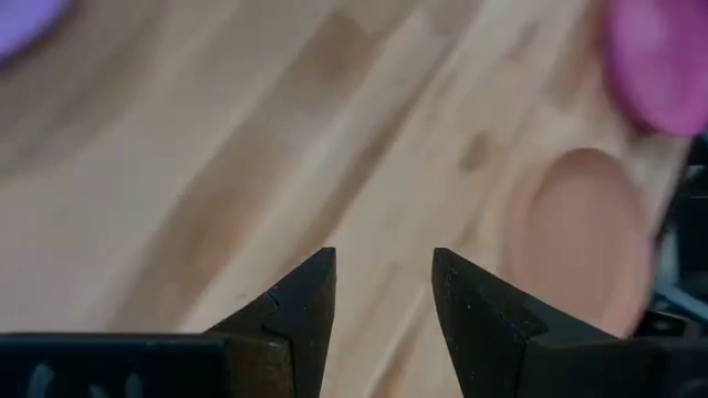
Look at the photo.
* **wrist-cam gripper alignment to the purple plate at (18, 28) (centimeters):** left: 16 and up: 7
* **axial distance tip to the purple plate at (18, 28) (centimeters):** 8
